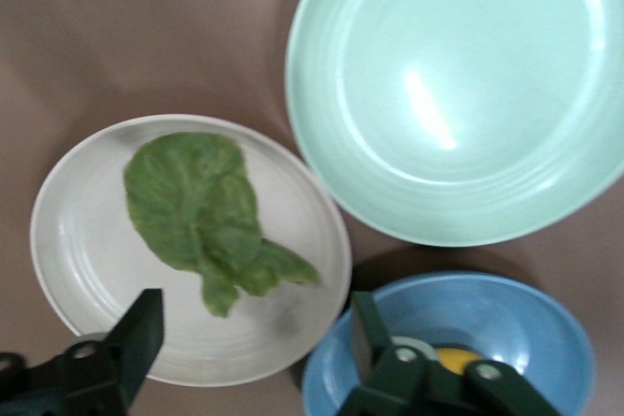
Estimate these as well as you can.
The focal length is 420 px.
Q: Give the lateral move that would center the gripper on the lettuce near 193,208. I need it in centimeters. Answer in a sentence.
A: The side-to-side move that centers the gripper on the lettuce near 193,208 is 4.3 cm left.
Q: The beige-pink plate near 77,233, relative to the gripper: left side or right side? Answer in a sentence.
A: To grasp the beige-pink plate near 77,233, the jaws have to slide left.
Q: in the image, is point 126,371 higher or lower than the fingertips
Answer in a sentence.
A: In the image, point 126,371 appears lower than the fingertips.
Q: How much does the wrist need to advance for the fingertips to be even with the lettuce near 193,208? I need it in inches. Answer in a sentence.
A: The fingertips would draw even with the lettuce near 193,208 after a forward move of 3.3 in.
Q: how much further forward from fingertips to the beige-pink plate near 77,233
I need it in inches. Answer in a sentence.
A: For the fingertips to be even with the beige-pink plate near 77,233, the arm must advance 4.1 in.
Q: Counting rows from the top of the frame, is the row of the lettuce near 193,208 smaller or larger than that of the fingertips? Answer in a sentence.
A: The row number is smaller for the lettuce near 193,208.
